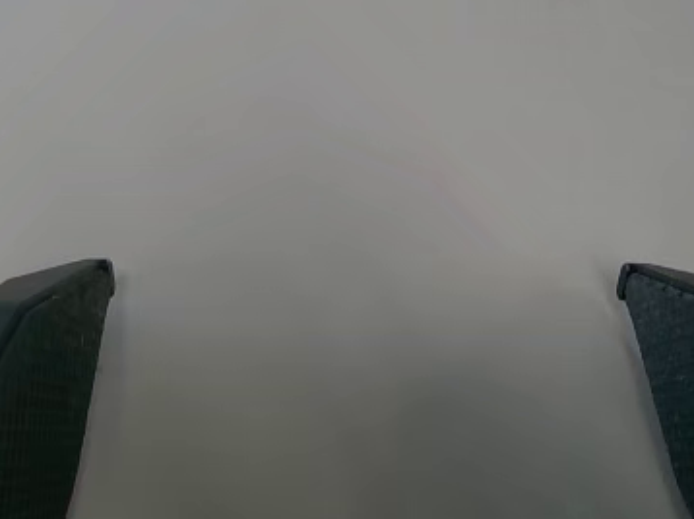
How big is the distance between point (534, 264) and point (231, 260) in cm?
4.3

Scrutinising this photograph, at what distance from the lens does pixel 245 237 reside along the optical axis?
0.361ft

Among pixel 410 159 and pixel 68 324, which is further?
pixel 410 159

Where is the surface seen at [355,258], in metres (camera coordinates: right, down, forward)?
(0.001, 0.000, 0.110)

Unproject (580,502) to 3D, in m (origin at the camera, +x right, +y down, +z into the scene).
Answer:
(0.028, 0.029, 0.094)

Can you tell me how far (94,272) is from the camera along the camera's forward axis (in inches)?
3.50

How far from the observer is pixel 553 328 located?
106 mm

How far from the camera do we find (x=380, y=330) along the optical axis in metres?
0.104

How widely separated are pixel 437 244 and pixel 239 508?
4.6cm

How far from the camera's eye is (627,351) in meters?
0.105

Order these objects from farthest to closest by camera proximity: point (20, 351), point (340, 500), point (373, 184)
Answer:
1. point (373, 184)
2. point (340, 500)
3. point (20, 351)

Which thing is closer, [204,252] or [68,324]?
[68,324]

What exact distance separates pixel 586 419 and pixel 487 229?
30mm

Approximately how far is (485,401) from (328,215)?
0.114ft

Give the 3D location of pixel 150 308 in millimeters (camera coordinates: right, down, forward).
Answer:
(-27, 7, 103)

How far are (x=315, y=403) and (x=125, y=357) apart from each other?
0.025m

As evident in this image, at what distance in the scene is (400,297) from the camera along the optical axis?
10.7 centimetres

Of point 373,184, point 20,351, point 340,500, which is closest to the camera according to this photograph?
point 20,351

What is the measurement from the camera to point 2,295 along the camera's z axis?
0.076 m

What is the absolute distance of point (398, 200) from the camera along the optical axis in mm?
116

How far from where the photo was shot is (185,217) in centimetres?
11.1

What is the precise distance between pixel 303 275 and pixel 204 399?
0.073 feet
